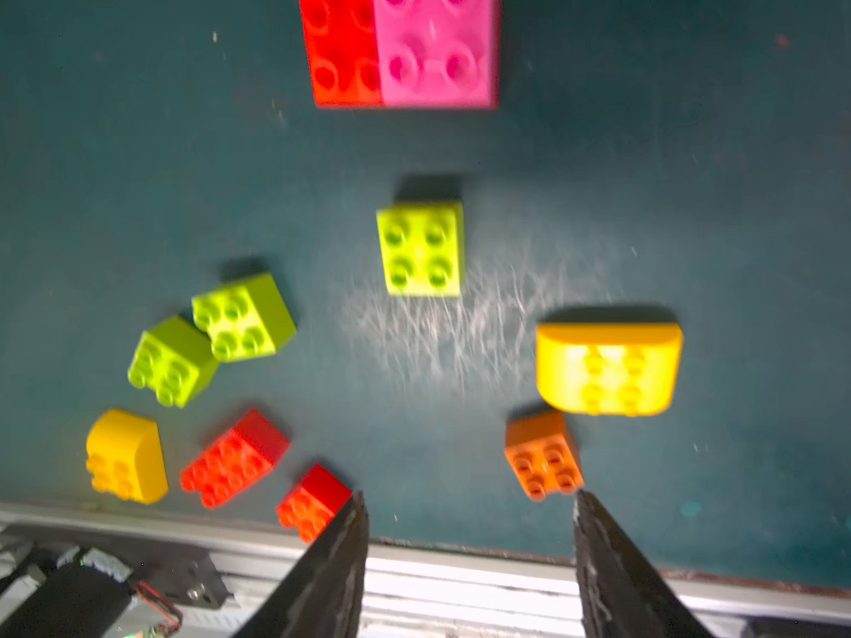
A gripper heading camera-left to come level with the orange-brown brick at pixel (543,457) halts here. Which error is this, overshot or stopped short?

Overshot.

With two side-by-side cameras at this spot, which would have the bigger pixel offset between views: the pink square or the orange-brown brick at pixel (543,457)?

The pink square.

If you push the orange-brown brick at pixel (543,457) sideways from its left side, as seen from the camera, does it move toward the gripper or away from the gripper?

Away from the gripper.

